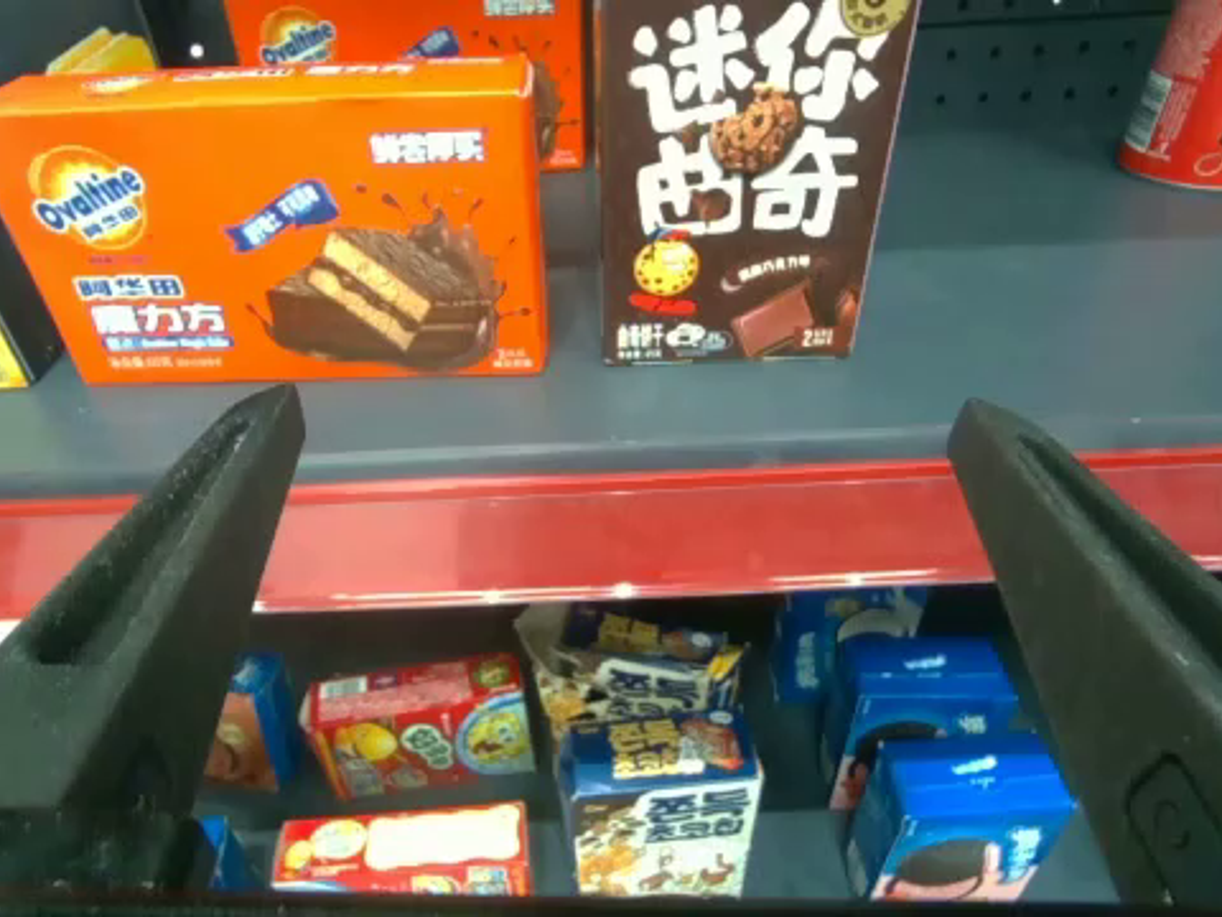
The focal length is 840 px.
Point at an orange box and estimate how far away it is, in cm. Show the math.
Position in the image: (268, 217)
Edges: (13, 234), (534, 214)
Apparent span = sqrt((534 - 13)^2 + (234 - 214)^2) = 521 px
True span ≈ 15.8 cm
Depth = focal length * true span / apparent span = 840 * 15.8 / 521 = 25.5 cm
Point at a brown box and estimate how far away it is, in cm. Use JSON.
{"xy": [749, 174], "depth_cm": 25.9}
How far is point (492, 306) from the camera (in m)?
0.283
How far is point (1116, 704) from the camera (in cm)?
8.8
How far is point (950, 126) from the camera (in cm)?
46.1
